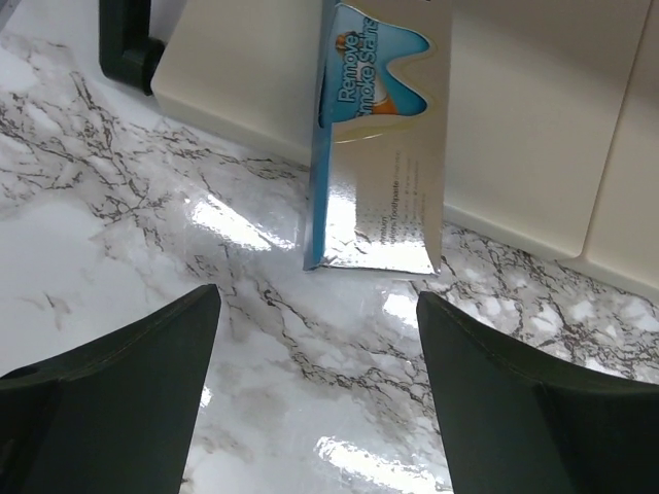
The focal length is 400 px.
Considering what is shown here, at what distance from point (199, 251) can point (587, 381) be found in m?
0.180

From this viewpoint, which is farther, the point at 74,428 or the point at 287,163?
the point at 287,163

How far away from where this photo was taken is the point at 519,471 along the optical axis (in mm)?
71

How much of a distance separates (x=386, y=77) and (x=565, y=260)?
0.145 metres

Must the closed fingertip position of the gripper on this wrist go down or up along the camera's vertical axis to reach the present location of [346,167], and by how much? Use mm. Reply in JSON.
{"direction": "up", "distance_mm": 50}

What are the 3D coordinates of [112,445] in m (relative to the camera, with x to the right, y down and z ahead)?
(-0.045, 0.040, 0.082)

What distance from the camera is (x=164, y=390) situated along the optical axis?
0.105 m

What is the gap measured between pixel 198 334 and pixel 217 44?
0.441 feet

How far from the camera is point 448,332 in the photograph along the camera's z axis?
111 mm

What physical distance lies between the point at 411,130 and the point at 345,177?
0.107ft

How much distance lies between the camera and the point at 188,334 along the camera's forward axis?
0.404ft

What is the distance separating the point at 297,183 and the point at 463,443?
15.3cm

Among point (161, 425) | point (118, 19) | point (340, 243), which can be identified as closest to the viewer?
point (161, 425)

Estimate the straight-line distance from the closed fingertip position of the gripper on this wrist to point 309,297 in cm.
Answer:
6.7

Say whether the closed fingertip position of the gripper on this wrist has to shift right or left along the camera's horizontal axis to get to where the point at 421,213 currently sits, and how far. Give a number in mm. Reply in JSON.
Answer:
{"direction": "right", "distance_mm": 40}

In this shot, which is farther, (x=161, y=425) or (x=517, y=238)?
(x=517, y=238)

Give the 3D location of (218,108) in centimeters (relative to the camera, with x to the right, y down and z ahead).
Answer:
(-5.2, -6.5, 18.3)

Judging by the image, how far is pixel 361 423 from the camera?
0.711 ft

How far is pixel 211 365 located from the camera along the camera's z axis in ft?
0.677

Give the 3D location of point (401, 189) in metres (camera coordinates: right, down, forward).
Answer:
(0.026, -0.023, 0.151)

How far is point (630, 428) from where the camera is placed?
0.047 metres

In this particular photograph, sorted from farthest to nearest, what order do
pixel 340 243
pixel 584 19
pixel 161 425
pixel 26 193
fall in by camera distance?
pixel 584 19 > pixel 26 193 > pixel 340 243 > pixel 161 425

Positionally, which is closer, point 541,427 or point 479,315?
point 541,427

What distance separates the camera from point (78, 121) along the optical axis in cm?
20.1

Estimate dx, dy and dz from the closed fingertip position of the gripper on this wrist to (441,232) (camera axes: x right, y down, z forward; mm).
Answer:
(48, -26, 4)

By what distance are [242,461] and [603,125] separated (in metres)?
0.264

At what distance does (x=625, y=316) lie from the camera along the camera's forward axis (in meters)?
0.244
